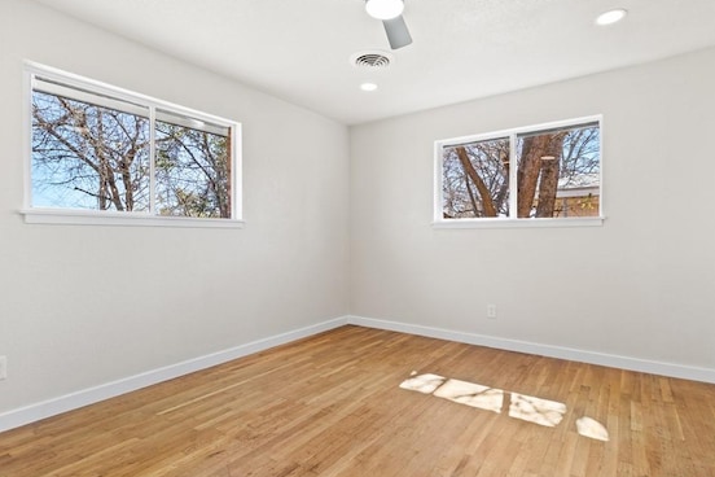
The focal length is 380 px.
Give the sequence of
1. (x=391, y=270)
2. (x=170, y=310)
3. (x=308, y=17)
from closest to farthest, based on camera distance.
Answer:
(x=308, y=17)
(x=170, y=310)
(x=391, y=270)

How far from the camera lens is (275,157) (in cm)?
399

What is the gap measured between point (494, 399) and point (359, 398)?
0.93 meters

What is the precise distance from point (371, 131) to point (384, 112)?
42 cm

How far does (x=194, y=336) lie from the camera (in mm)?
3202

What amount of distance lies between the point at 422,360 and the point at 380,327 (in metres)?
1.28

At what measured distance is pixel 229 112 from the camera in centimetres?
352

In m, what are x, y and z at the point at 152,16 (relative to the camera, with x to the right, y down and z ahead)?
(-1.34, -1.45, 2.51)

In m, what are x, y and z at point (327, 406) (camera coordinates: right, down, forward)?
(-0.20, 1.12, 2.52)

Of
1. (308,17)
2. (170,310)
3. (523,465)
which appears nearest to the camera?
(523,465)

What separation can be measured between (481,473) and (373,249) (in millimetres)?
3180

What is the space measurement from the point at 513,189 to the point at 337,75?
6.76 ft

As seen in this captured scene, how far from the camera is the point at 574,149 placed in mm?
3632

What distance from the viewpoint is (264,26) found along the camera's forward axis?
8.63 feet

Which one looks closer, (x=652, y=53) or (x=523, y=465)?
(x=523, y=465)

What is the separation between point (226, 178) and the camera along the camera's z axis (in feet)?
11.8

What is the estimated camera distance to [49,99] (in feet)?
8.13

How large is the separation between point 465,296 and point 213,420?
2770 millimetres

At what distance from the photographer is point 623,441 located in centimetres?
209

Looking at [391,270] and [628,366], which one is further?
[391,270]

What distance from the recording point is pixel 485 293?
13.1 ft

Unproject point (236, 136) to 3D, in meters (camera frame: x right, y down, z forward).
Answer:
(-1.15, -0.96, 3.64)

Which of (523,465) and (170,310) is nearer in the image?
(523,465)
